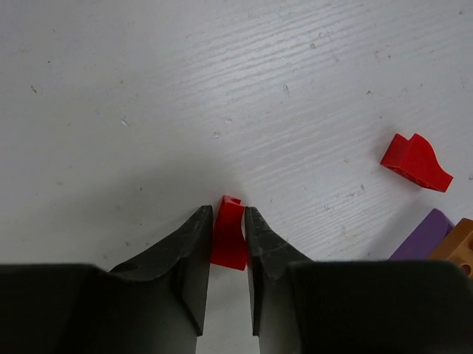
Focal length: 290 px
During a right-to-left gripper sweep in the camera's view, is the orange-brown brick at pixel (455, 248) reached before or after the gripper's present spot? Before.
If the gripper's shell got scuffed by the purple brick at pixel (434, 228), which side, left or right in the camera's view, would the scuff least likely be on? Left.
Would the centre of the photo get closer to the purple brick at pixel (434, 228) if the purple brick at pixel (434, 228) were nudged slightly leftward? Yes.
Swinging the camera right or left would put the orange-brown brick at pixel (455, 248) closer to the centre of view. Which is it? Right.
